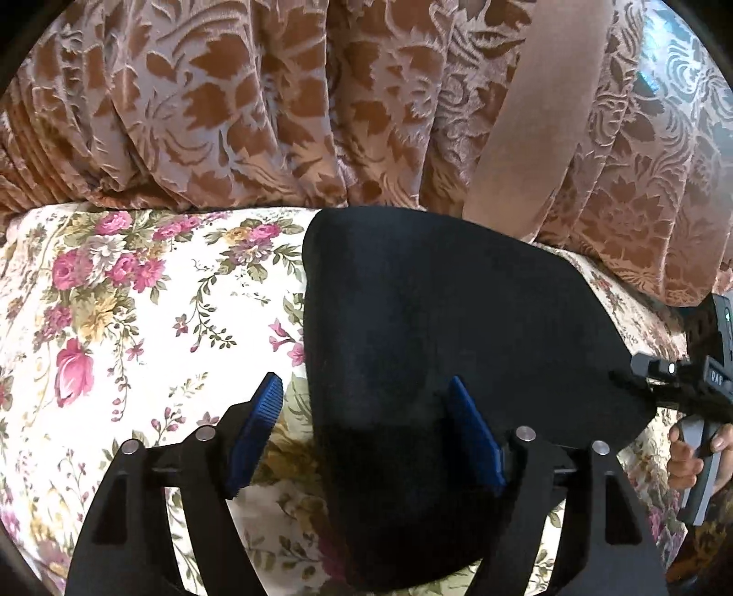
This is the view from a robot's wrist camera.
The floral-print bedsheet at (x=137, y=321) vs the brown patterned velvet curtain at (x=228, y=114): is the first one farther from the camera?

No.

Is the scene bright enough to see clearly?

Yes, the scene is lit well enough to see clearly.

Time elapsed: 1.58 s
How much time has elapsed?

The time elapsed is 1.58 s.

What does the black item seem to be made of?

It seems to be made of soft fabric.

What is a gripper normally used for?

A gripper is normally used for grasping and moving objects.

